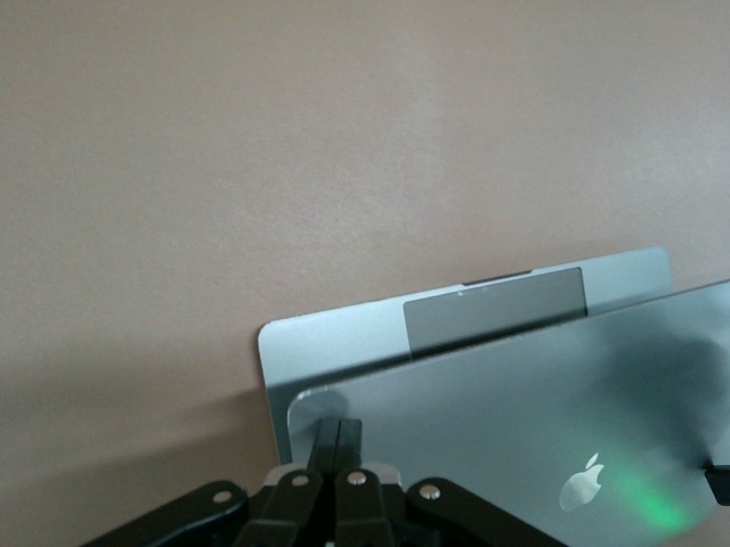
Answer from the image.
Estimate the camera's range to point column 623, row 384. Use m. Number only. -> 0.265
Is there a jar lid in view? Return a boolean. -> False
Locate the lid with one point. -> column 503, row 445
